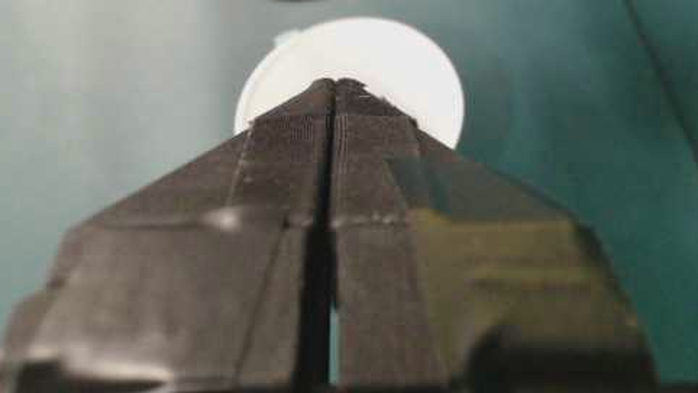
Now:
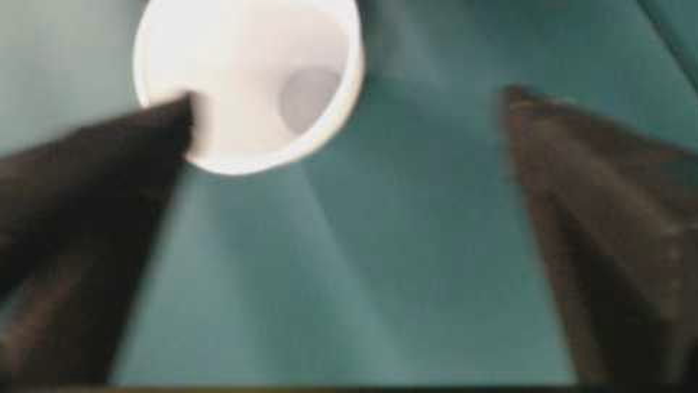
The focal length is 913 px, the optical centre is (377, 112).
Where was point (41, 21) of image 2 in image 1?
[136, 71]
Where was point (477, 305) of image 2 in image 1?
out of view
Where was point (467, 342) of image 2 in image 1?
out of view
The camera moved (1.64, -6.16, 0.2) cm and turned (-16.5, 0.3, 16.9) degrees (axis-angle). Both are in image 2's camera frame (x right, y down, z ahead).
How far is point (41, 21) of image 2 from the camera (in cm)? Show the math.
Match in image 1: (136, 71)
Lens distortion: small
With the camera's turn undone = (136, 71) rotated by (16.5, -0.3, -16.9) degrees = (79, -121)
Parallax in y = -121 − 21 = -142 px
Pixels from centre = -121 − 112 = -233 px
Depth = (focal length × move down − pixels from centre × move ahead) ÷ parallax = (913 × (-6.16) − (-233) × 0.2) ÷ (-142) = (-5624.08 − (-46.6)) ÷ (-142) = -5577.48 ÷ (-142) = 39.3 cm
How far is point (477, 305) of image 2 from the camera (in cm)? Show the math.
Match in image 1: out of view, so can't triangulate
Depth by eye ≈ 32.5 cm
